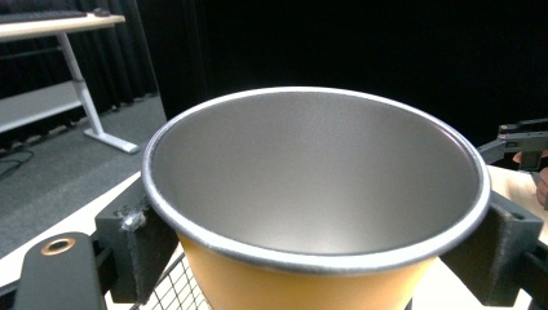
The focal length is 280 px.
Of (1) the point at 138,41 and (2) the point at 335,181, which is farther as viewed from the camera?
(1) the point at 138,41

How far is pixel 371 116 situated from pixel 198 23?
1405 mm

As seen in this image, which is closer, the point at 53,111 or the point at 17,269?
the point at 17,269

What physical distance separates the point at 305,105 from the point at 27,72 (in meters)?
2.173

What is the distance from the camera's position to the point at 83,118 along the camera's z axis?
84.73 inches

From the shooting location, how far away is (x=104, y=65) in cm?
208.8

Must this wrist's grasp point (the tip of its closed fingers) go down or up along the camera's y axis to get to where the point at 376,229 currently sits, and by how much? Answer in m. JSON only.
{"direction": "down", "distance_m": 0.018}

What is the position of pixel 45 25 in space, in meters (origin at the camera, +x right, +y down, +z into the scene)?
(-1.007, -0.574, 1.229)

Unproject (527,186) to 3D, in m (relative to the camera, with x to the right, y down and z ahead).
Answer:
(0.340, 0.042, 0.373)

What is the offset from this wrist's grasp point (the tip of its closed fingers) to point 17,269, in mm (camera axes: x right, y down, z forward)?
(-266, 107, 165)

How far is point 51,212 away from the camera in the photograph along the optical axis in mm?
1302

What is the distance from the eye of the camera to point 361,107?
0.290ft

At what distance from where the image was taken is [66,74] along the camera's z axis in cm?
181.2

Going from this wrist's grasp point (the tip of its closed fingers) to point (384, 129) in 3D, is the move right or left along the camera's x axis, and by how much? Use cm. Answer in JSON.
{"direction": "right", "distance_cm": 2.4}

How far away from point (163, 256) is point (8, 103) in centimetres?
197.3

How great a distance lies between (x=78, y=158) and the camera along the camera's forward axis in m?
1.686

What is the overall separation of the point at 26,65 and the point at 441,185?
7.251ft

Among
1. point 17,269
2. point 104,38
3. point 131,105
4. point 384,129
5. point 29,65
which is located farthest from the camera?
point 131,105

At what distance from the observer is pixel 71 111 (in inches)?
81.54

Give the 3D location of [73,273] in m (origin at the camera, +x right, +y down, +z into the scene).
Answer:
(-0.038, 0.022, 0.052)

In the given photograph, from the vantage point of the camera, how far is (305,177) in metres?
0.109

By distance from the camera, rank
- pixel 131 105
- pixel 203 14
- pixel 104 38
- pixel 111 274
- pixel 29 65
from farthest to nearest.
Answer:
pixel 131 105 > pixel 104 38 > pixel 29 65 > pixel 203 14 > pixel 111 274

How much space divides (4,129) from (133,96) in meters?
1.025

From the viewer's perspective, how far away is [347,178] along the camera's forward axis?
0.101 m

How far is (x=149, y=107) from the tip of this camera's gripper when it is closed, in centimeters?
247.0

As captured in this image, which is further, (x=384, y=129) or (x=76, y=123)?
(x=76, y=123)

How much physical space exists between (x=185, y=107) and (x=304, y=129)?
1508 millimetres
